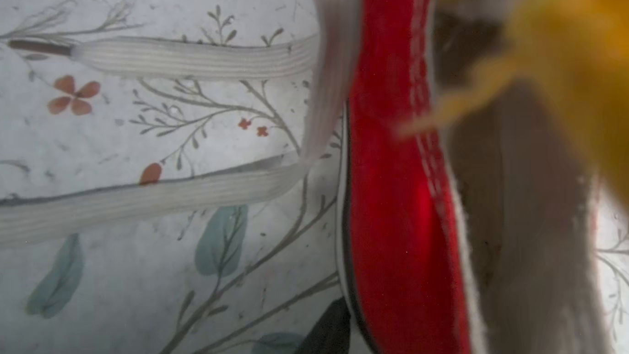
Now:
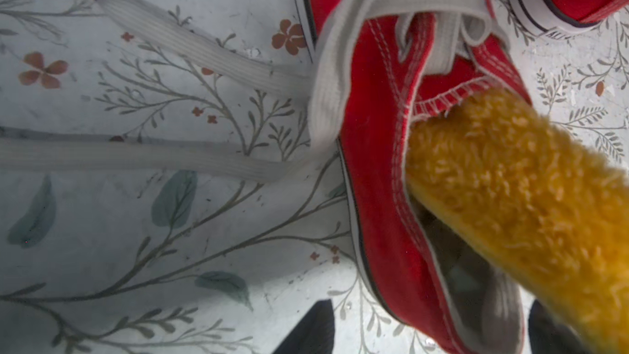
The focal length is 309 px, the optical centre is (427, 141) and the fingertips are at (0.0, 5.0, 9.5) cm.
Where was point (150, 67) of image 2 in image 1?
[190, 78]
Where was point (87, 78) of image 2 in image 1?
[121, 99]
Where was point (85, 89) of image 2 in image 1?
[118, 112]
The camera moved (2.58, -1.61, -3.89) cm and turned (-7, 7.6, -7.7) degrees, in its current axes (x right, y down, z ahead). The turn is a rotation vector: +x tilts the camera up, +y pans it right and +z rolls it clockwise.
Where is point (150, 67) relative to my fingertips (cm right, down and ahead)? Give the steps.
Same point in image 1: (190, 78)
Lens distortion: small
Without the rotation = (190, 78) rotated by (7, -7.6, 7.7) degrees = (120, -13)
Shift in y = -13 - 67 = -80 px
Pixels from centre = -13 - 141 = -154 px
Depth = (focal length * move down - pixels from centre * move ahead) / shift = (309 * (-1.61) - (-154) * (-3.89)) / (-80) = (-497.49 - 599.06) / (-80) = -1096.55 / (-80) = 13.7 cm
Right of the camera ≈ -12.3 cm
Down from the camera ≈ -3.1 cm
From the fingertips = (right, down, depth) - fingertips = (-12.3, -3.1, 13.7) - (0.0, 5.0, 9.5) = (-12.3, -8.1, 4.2) cm
Is that point where the fingertips would close? no
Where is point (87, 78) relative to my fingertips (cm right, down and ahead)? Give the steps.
Same point in image 1: (121, 99)
Lens distortion: small
Without the rotation = (121, 99) rotated by (7, -7.6, 7.7) degrees = (26, -3)
Shift in y = -3 - 78 = -81 px
Pixels from centre = -3 - 141 = -144 px
Depth = (focal length * move down - pixels from centre * move ahead) / shift = (309 * (-1.61) - (-144) * (-3.89)) / (-81) = (-497.49 - 560.16) / (-81) = -1057.65 / (-81) = 13.1 cm
Right of the camera ≈ -14.5 cm
Down from the camera ≈ -2.5 cm
From the fingertips = (right, down, depth) - fingertips = (-14.5, -2.5, 13.1) - (0.0, 5.0, 9.5) = (-14.5, -7.5, 3.6) cm
Is that point where the fingertips would close? no
